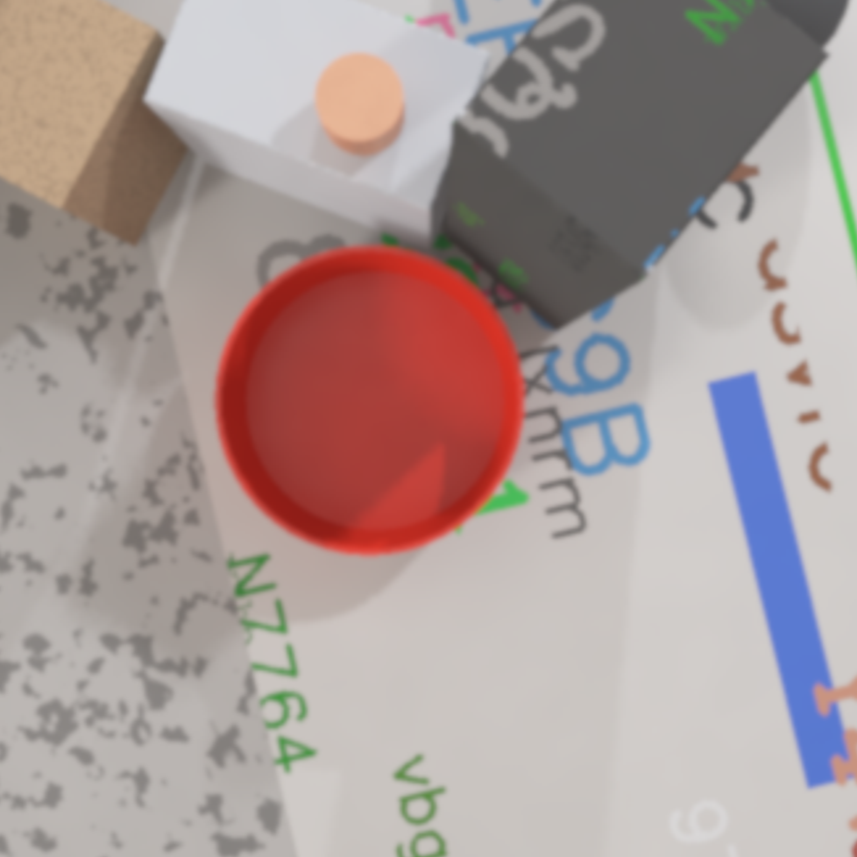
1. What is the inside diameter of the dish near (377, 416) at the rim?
8 centimeters
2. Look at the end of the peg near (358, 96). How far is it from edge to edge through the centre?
2 centimeters
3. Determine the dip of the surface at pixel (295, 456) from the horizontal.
0 degrees
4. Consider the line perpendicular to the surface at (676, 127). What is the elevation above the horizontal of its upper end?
90 degrees
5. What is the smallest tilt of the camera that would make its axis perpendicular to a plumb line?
89 degrees
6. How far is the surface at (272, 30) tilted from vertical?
90 degrees
